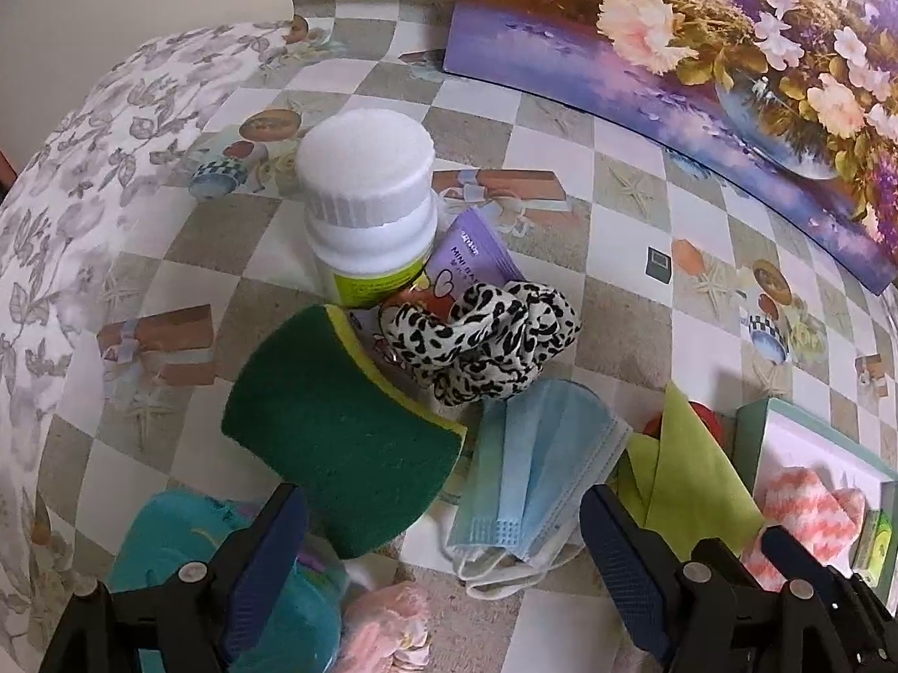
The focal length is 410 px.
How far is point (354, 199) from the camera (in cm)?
12.0
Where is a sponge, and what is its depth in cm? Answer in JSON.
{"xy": [312, 406], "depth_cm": 15.7}
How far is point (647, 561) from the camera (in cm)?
7.5
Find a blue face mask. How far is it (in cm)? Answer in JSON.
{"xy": [551, 441], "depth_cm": 18.0}
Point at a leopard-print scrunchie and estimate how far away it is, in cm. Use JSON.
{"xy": [496, 340], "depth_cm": 14.8}
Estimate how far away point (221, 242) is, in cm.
21.9
